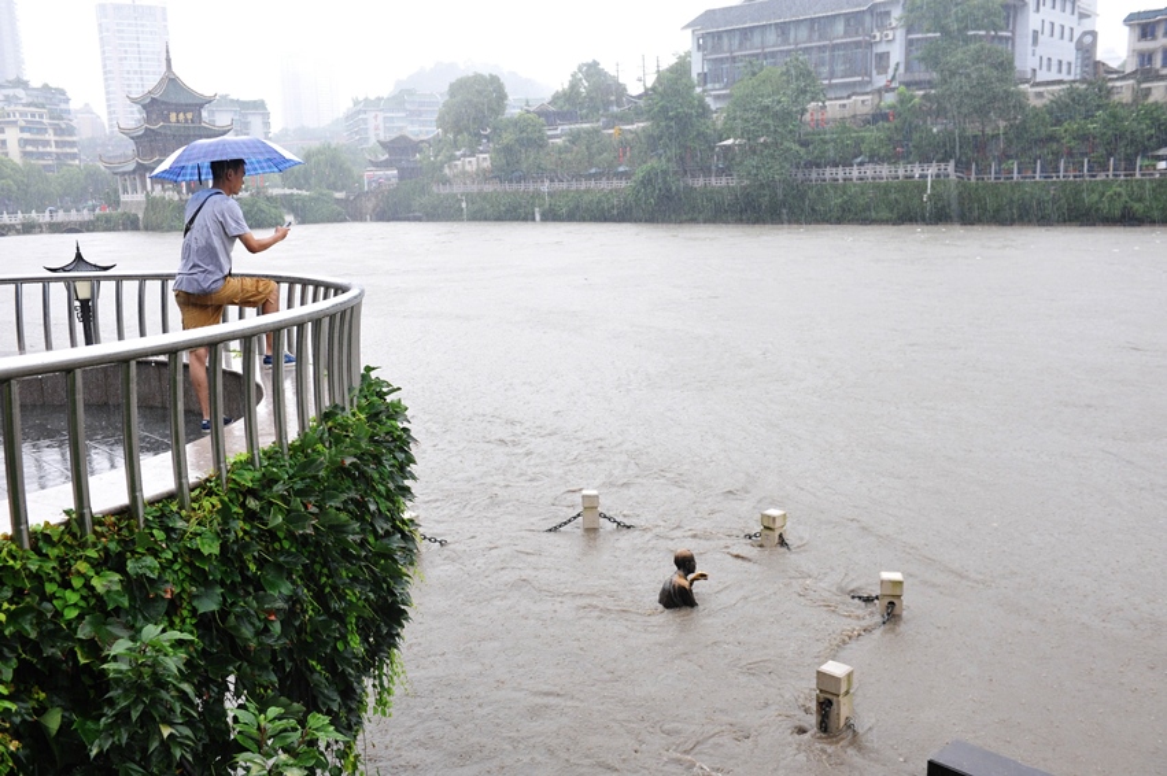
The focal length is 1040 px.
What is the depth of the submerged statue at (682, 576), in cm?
576.6
